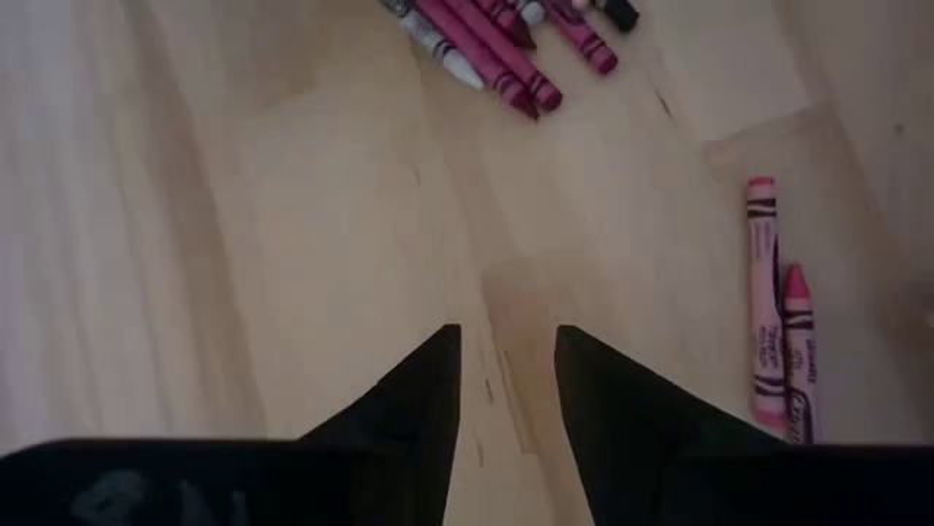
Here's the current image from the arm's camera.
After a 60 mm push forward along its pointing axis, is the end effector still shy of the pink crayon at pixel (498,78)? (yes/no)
Yes.

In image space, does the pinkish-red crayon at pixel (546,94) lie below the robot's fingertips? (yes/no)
No.

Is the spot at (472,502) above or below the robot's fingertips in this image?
Below.

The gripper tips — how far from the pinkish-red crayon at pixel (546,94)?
About 113 mm.

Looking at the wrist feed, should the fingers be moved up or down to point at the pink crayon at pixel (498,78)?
Up.

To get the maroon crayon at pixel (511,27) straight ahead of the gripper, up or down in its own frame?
Up.

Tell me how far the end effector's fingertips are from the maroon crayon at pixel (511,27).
About 138 mm.

